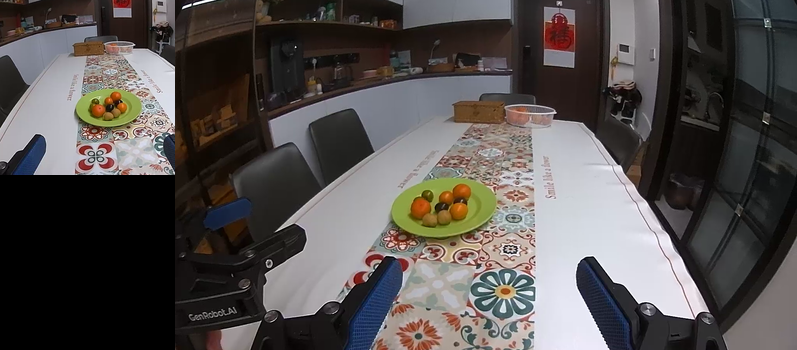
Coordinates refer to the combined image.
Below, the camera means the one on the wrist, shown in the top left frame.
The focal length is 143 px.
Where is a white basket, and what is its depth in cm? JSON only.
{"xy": [119, 47], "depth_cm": 109.9}
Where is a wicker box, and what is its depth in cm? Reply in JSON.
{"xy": [88, 49], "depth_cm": 114.9}
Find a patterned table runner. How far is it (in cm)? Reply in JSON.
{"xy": [106, 169], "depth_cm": 29.0}
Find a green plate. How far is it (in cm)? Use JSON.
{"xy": [131, 115], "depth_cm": 43.3}
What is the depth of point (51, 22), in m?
2.002
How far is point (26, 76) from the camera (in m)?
1.515
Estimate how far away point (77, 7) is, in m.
1.981
